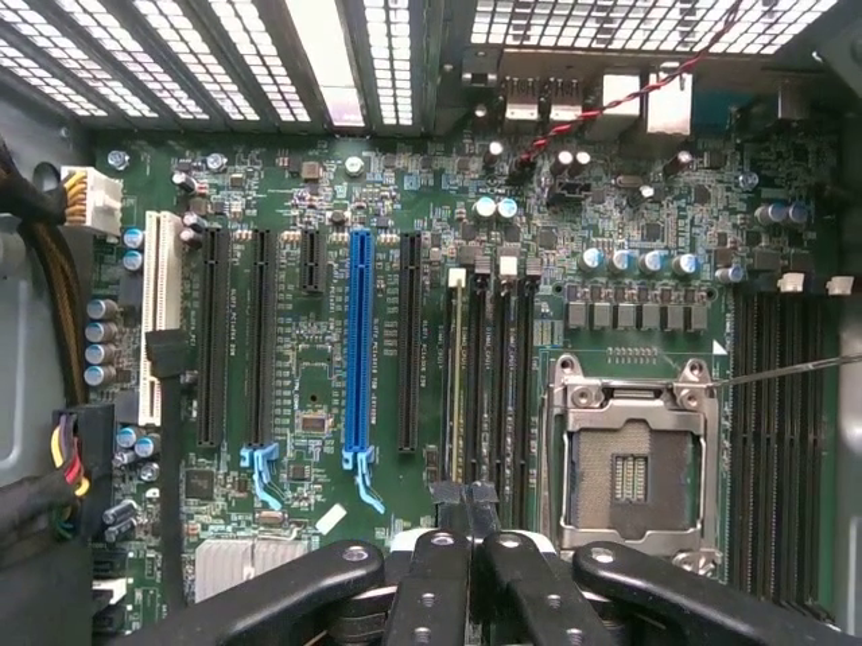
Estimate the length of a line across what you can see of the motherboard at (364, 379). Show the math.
Actual size: about 31.7 cm
Edge pixels: (88, 381), (827, 377)
Size in the image = sqrt((827 - 88)^2 + (381 - 377)^2) = 739 px
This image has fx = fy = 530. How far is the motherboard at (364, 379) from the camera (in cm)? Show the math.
Depth = focal length * actual size / size in the image = 530 * 31.7 / 739 = 22.7 cm
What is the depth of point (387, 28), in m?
0.149
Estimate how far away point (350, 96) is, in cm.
19.5
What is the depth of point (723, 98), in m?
0.223
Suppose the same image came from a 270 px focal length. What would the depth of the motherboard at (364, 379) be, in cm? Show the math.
Depth = focal length * actual size / size in the image = 270 * 31.7 / 739 = 11.6 cm
